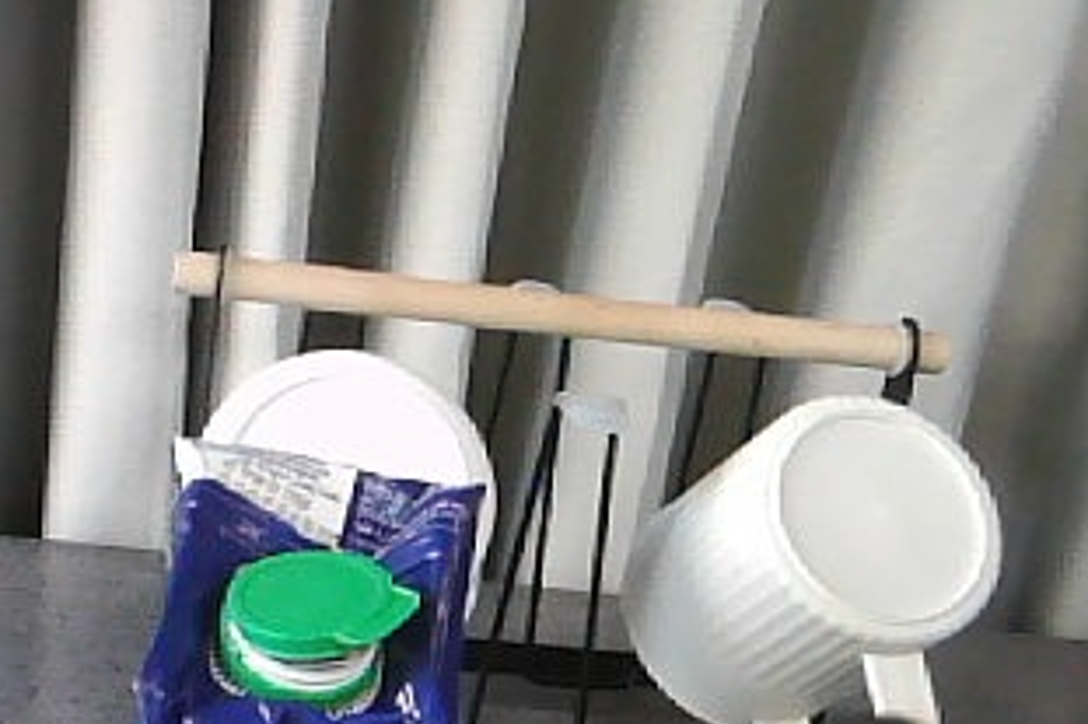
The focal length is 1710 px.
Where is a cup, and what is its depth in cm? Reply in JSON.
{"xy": [830, 550], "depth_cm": 47.5}
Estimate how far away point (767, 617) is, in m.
0.482
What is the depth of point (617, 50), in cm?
66.5
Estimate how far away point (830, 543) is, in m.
0.475
